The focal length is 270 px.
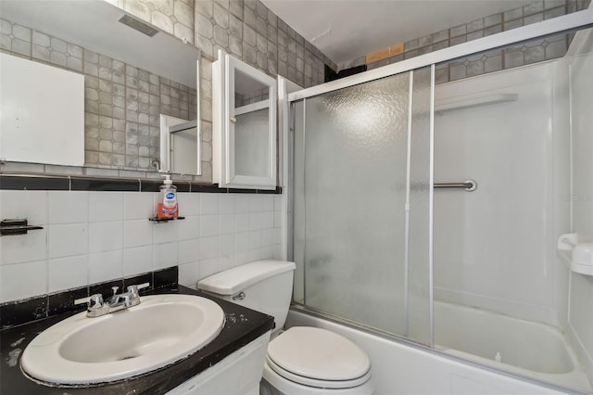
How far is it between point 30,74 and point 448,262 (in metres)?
2.19

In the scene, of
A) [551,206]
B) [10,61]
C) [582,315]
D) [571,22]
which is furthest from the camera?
[551,206]

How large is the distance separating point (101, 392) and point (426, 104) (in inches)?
55.6

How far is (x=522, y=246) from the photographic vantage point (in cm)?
159

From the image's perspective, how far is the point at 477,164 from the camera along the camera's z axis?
1.71 meters

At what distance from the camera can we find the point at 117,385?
507mm

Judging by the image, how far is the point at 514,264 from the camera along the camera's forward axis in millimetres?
1607

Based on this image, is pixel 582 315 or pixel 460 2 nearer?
pixel 582 315

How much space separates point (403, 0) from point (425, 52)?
1.57ft

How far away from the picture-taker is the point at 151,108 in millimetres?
1025

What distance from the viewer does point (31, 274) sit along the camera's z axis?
0.74 m

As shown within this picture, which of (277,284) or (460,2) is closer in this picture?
(277,284)

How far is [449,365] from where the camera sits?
112cm

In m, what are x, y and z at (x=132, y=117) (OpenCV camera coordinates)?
(-0.59, -0.29, 0.96)

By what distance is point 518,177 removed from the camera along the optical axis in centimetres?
160

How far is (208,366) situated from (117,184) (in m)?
0.66

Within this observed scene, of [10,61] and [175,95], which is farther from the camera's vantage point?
[175,95]

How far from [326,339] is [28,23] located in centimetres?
151

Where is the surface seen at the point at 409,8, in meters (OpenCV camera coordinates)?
(0.68, -1.14, 1.63)

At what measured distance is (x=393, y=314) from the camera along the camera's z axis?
1.31m

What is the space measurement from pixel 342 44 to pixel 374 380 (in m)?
2.14

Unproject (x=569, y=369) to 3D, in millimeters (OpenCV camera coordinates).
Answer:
(1188, 748, 1173)

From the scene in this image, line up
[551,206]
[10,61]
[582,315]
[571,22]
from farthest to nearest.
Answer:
[551,206] > [582,315] > [571,22] > [10,61]
